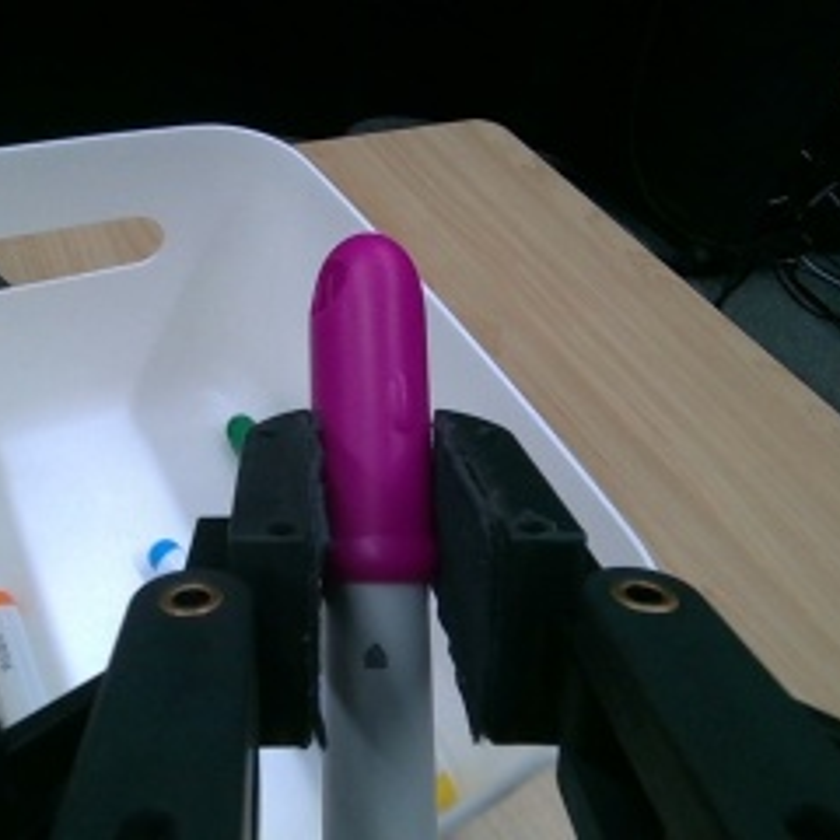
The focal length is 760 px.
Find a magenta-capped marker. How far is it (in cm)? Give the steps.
Pixel: (369, 358)
Opposite edges: (313, 409), (428, 406)
Apparent size = √((428 - 313)² + (409 - 406)²) = 115 px
Real size ≈ 1.6 cm
Distance from the camera = focal length · real size / apparent size = 760 · 1.6 / 115 = 10.6 cm
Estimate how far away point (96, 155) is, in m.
0.287
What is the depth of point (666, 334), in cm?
49.9
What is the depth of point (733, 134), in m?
1.471
